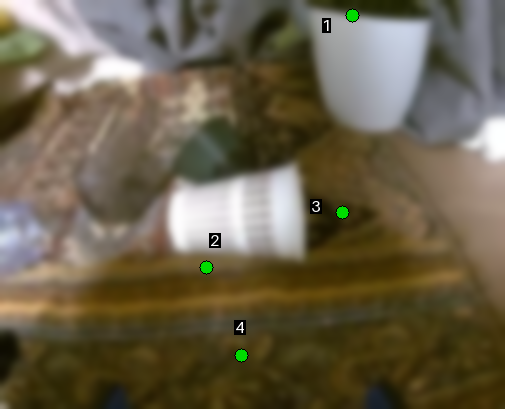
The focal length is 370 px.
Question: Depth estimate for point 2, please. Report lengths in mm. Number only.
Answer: 286

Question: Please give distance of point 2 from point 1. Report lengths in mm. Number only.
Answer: 287

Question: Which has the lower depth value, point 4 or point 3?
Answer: point 4

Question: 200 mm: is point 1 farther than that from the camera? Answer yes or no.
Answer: yes

